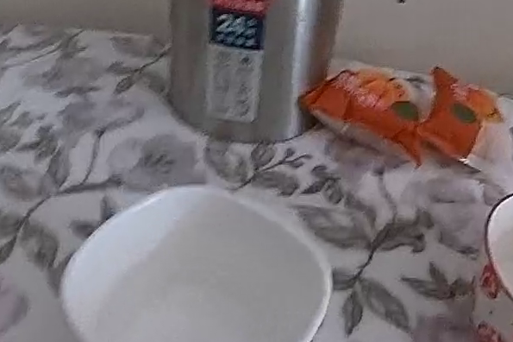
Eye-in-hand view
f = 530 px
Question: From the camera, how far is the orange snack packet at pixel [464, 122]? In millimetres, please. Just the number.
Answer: 378

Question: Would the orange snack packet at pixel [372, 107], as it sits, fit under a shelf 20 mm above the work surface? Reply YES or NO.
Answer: NO.

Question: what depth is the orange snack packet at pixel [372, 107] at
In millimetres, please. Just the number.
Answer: 379

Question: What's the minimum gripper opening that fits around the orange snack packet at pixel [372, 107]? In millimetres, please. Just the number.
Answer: 80

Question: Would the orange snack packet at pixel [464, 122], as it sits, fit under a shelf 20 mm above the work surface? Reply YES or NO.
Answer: NO.

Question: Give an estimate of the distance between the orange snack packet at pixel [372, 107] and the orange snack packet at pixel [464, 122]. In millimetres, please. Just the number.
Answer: 71

